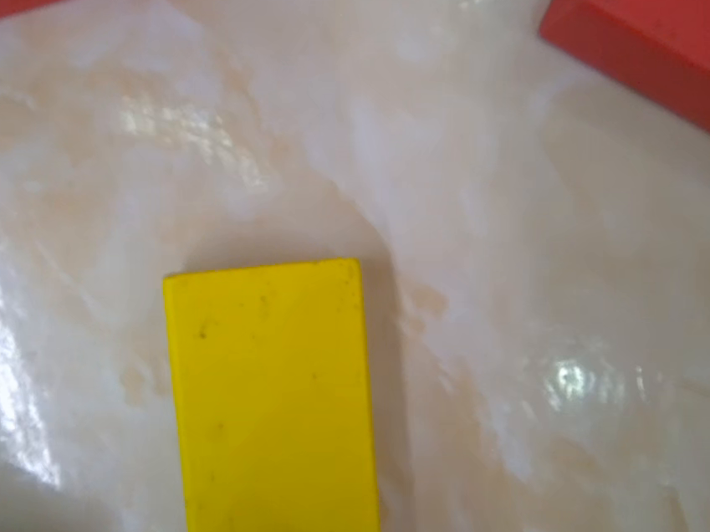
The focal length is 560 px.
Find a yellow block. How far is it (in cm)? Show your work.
Location: (268, 327)
Edges: (183, 482), (374, 463)
Size in the image = √((374 − 183)² + (482 − 463)²) = 192 px
Actual size ≈ 2.9 cm
Depth = focal length × actual size ÷ size in the image = 560 × 2.9 ÷ 192 = 8.5 cm
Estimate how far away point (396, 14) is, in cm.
9.8
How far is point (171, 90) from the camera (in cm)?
9.8
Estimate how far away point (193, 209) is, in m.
0.099
